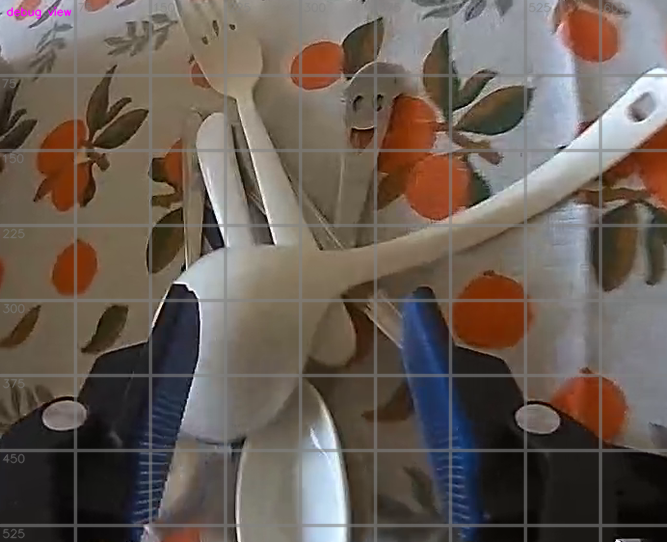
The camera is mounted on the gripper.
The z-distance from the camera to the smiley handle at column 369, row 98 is 18.8 cm.
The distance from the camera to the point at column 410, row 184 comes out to 17.4 cm.
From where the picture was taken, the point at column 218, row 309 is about 15.1 cm away.
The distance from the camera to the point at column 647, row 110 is 14.9 cm.
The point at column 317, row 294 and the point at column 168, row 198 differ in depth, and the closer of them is the point at column 317, row 294.
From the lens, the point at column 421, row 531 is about 14.1 cm away.
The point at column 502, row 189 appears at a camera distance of 16.5 cm.
